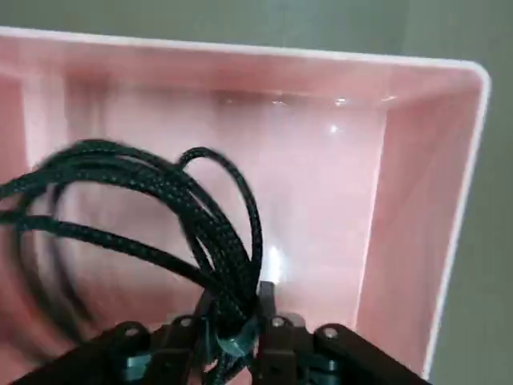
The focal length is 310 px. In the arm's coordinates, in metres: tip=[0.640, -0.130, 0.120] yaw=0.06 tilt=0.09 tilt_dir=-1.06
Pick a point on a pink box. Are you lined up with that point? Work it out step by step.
Pink box: at (353, 146)
Where the gripper would land: (241, 297)
Gap right in the picture ≈ 0.089 m
Gap up in the picture ≈ 0.070 m
Picture right, in the arm's axes = (cos(yaw), sin(yaw)) = (cos(0.06), sin(0.06)) = (0.998, 0.060)
Picture up, in the arm's axes = (-sin(yaw), cos(yaw)) = (-0.060, 0.998)
Move = gap right × picture right + gap up × picture up = 0.089 × (0.998, 0.060) + 0.070 × (-0.060, 0.998) = (0.085, 0.075) m
Goal = tip + move = (0.640, -0.130) + (0.085, 0.075) = (0.725, -0.055) m
Distance to move = √(0.085² + 0.075²) = 0.113 m
Lined up (within 0.02 m)? 0.113 ≥ 0.02, so no
